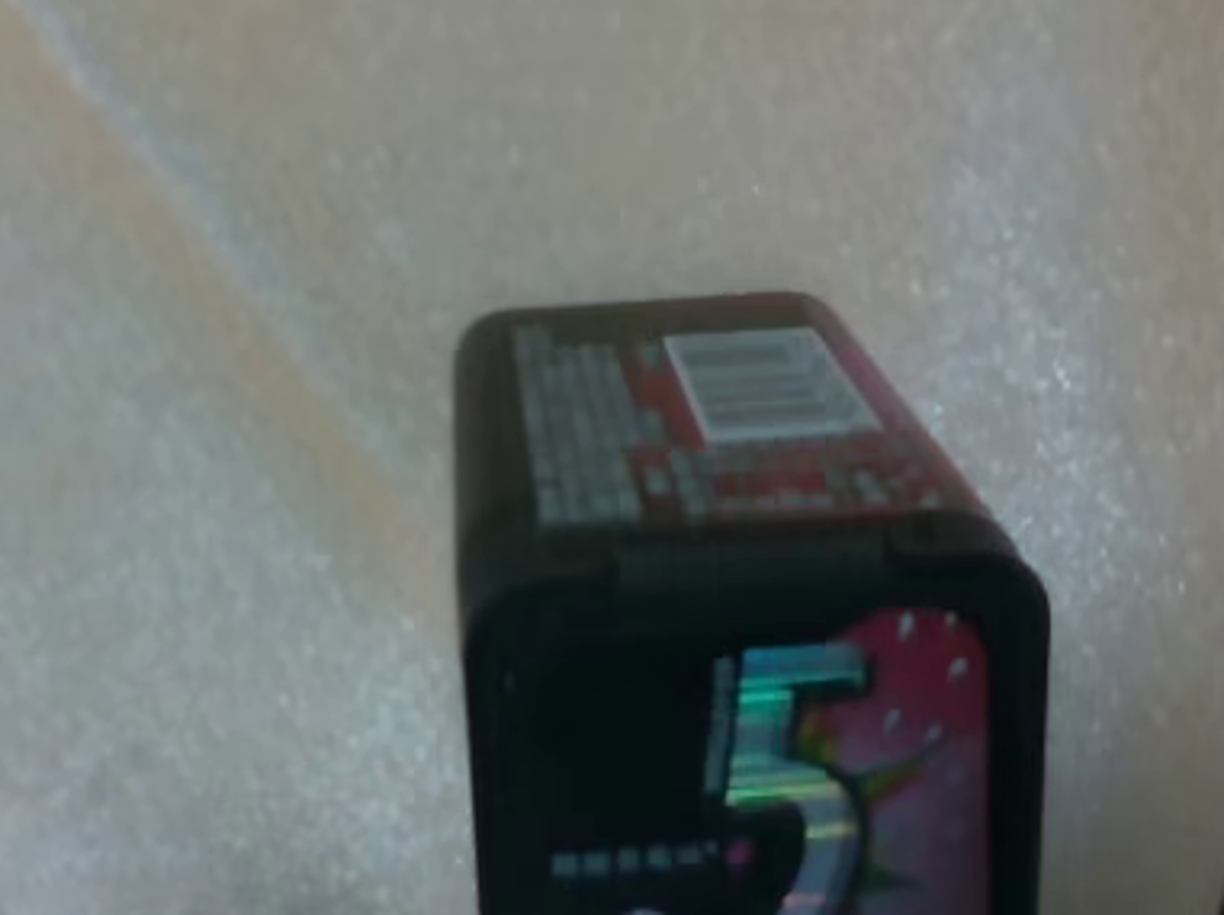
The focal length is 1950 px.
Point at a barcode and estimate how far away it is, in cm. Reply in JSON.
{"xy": [775, 383], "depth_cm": 17.3}
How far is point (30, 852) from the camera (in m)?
0.23
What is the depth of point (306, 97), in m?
0.20
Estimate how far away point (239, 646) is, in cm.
22.4
